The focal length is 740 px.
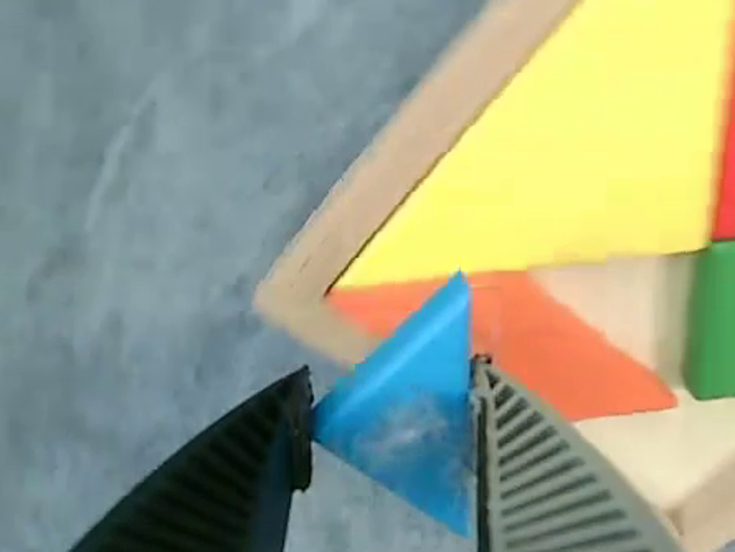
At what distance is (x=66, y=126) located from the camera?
0.136m

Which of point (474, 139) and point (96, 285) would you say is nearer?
point (474, 139)

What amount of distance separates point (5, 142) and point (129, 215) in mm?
25

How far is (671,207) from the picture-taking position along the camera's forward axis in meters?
0.134

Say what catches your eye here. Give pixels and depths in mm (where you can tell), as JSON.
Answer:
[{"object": "tray", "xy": [385, 169], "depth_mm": 131}, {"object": "blue triangle", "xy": [410, 423]}]

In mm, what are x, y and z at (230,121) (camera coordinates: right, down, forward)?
(-25, -28, 136)

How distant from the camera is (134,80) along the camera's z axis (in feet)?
0.436

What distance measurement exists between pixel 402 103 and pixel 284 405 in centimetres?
5.8

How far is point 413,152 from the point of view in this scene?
130 mm

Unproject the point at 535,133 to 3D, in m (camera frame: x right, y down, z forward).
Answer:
(0.029, -0.025, 0.129)

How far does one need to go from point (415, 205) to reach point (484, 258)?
0.055ft

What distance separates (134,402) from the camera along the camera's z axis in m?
0.162

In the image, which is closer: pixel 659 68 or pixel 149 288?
pixel 659 68

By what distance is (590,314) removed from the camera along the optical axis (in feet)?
0.496

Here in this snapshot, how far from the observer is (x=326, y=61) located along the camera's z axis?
132mm

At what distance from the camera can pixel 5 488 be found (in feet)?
0.561

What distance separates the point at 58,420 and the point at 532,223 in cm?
10.9

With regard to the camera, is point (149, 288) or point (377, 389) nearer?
point (377, 389)
